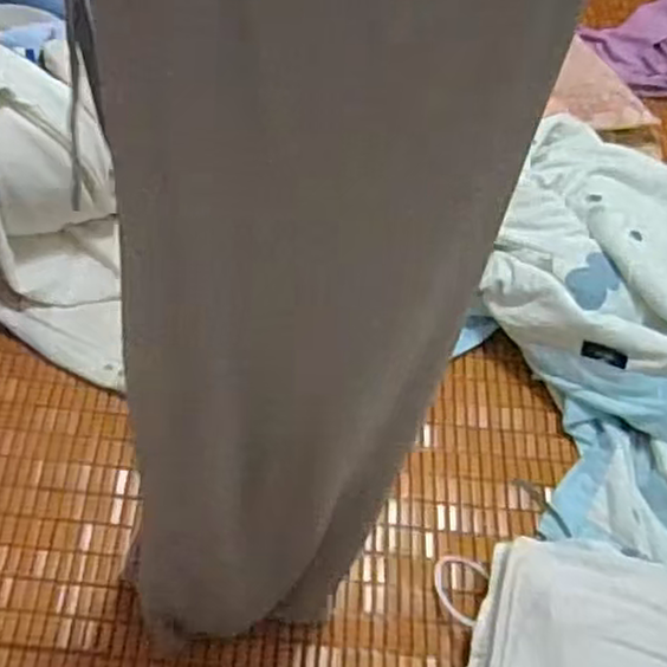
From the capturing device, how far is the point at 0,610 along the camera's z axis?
0.856 metres

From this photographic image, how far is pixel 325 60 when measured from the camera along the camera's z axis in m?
0.328

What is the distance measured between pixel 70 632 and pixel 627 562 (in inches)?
22.04

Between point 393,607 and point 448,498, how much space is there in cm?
14.3

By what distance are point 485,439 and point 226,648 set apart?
0.386 m

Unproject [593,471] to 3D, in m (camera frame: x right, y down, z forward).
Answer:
(0.295, 0.153, 1.008)

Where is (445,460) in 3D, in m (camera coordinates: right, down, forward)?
(0.129, 0.146, 1.023)

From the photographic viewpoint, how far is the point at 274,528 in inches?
26.05

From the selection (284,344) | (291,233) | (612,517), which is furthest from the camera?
(612,517)

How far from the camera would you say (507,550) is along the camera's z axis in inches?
34.52

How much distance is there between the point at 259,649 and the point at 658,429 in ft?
1.671

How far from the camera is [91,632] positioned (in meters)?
0.862

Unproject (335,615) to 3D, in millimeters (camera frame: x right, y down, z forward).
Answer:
(-2, 290, 911)

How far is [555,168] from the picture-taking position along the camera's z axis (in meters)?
1.093

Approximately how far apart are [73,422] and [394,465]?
0.481 m

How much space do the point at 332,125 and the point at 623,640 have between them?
64.3 centimetres

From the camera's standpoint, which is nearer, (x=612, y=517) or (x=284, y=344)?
(x=284, y=344)

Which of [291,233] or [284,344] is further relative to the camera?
[284,344]

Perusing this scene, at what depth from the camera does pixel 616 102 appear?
49.79 inches

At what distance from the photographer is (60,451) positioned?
3.137ft

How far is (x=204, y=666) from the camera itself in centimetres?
86.2

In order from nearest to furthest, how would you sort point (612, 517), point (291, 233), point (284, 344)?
point (291, 233), point (284, 344), point (612, 517)

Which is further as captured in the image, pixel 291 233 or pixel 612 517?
pixel 612 517
